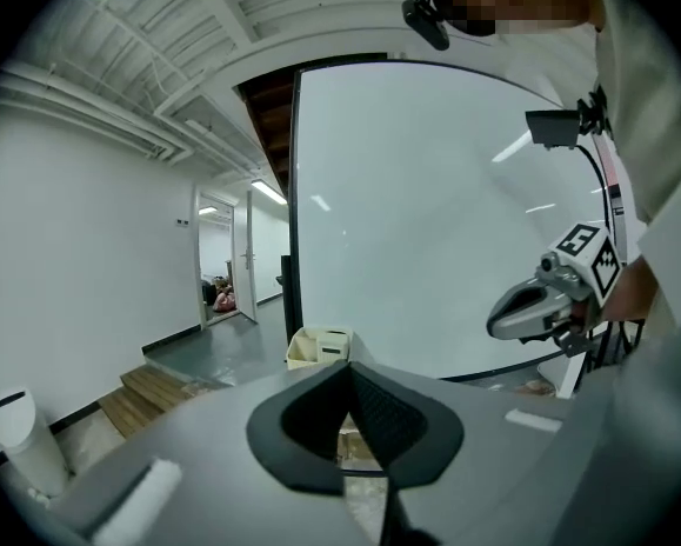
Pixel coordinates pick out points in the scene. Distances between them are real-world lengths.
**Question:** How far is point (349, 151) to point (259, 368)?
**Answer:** Around 1.63 m.

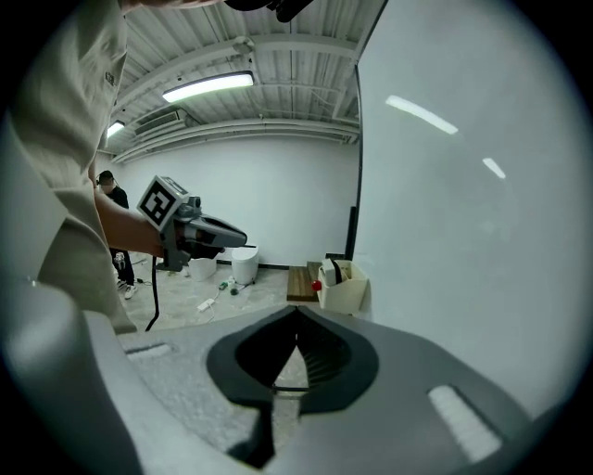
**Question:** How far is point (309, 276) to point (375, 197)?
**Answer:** Around 2.00 m.

